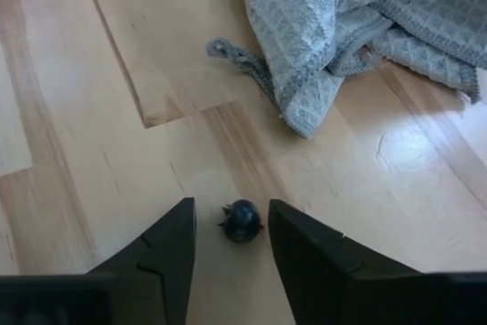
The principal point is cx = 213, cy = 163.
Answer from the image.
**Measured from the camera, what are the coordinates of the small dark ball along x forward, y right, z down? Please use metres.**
0.109, 0.011, 0.024

